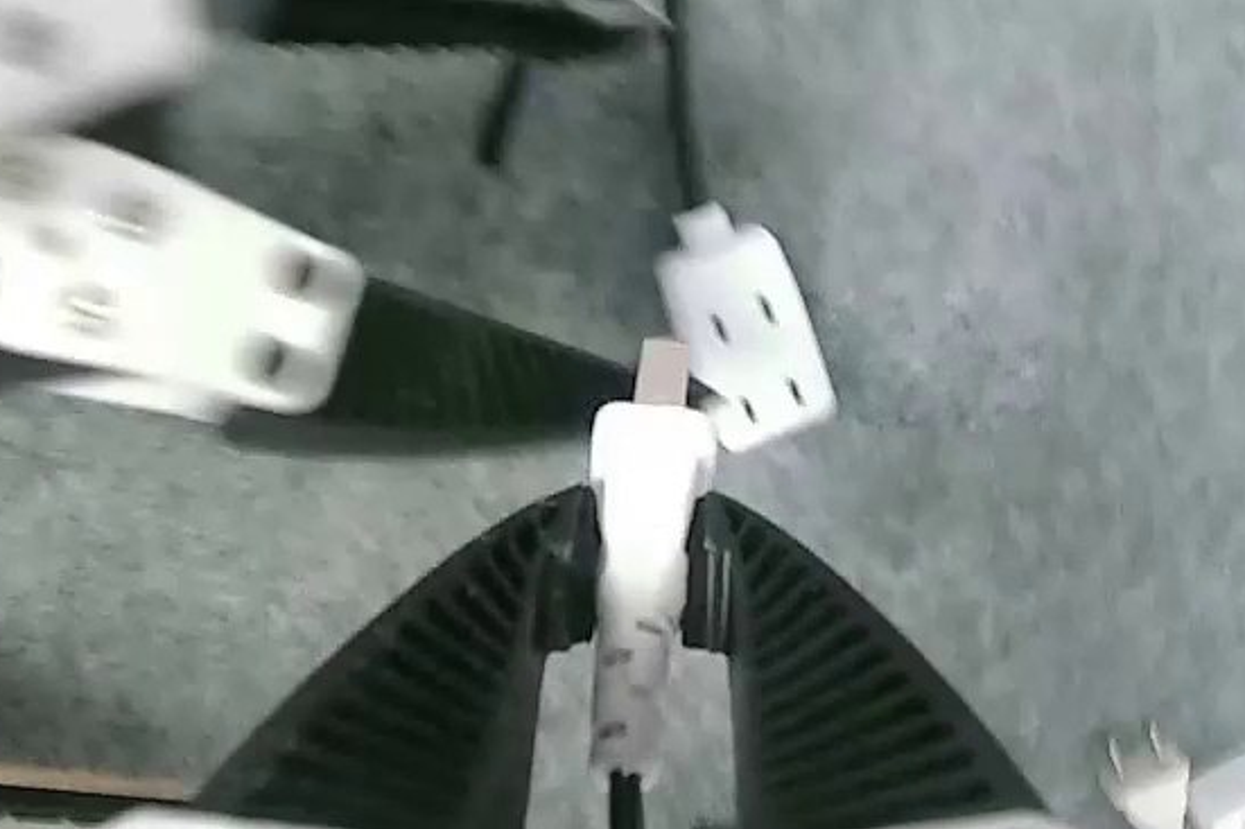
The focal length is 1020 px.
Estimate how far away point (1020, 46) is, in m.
0.249
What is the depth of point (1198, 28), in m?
0.254
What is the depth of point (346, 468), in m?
0.251
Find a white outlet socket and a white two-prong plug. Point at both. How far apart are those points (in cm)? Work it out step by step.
White outlet socket: pixel (746, 326), depth ≈ 23.6 cm
White two-prong plug: pixel (645, 498), depth ≈ 12.4 cm
Gap across the image ≈ 3.0 cm
Depth gap = 23.6 - 12.4 = 11.2 cm
Straight-line distance = √(gap across the image² + depth gap²) = √(3.0² + 11.2²) = 11.6 cm
